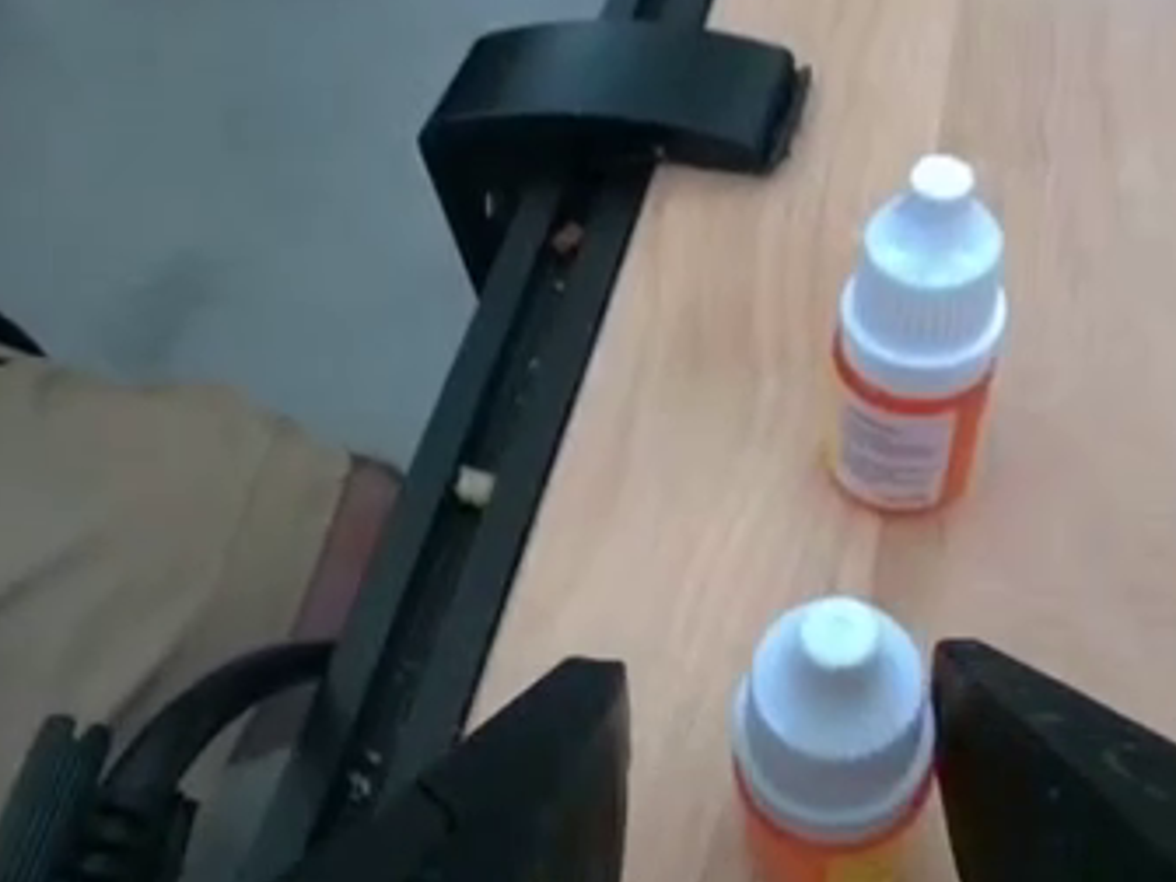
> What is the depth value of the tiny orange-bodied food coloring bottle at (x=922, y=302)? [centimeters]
11.3
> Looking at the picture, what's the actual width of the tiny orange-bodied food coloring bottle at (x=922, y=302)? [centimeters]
1.6
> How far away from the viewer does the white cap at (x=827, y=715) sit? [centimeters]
9.1
